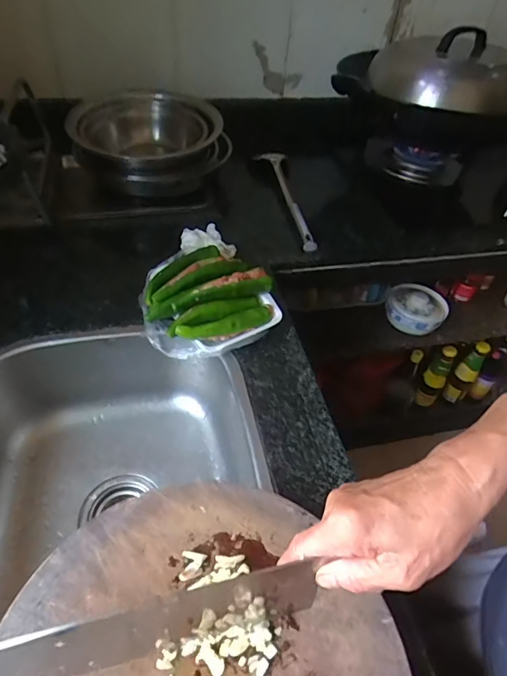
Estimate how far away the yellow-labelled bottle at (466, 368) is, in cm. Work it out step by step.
Opposite edges: (486, 341), (446, 401)
Real span ≈ 22.6 cm
Span in the image = sqrt((486 - 446)^2 + (401 - 341)^2) = 72 px
Focal length ≈ 440 px
Depth = focal length * real span / span in the image = 440 * 22.6 / 72 = 138.1 cm
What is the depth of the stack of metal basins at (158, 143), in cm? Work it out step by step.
Opposite edges: (71, 141), (231, 142)
Real span ≈ 31.1 cm
Span in the image = sqrt((231 - 71)^2 + (142 - 141)^2) = 160 px
Depth = focal length * real span / span in the image = 440 * 31.1 / 160 = 85.5 cm
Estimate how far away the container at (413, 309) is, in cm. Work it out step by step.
Opposite edges: (385, 309), (449, 309)
Real span ≈ 16.6 cm
Span in the image = 449 - 385 = 64 px
Depth = focal length * real span / span in the image = 440 * 16.6 / 64 = 114.1 cm
